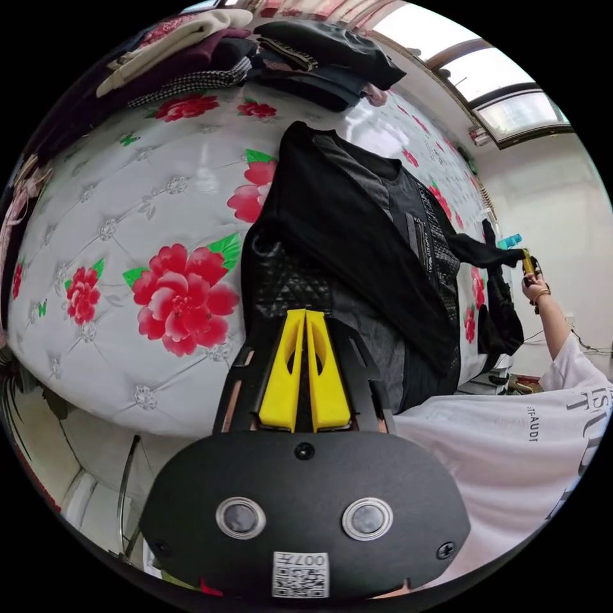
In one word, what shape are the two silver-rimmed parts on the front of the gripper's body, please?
Round
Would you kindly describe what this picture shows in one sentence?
A fisheye view from a gripper shows a dark long-sleeved top laid out on a floral-patterned surface, with folded clothes at the far end and a person reaching in from the right.
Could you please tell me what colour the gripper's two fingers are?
Bright yellow
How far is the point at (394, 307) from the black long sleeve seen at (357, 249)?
9.6 cm
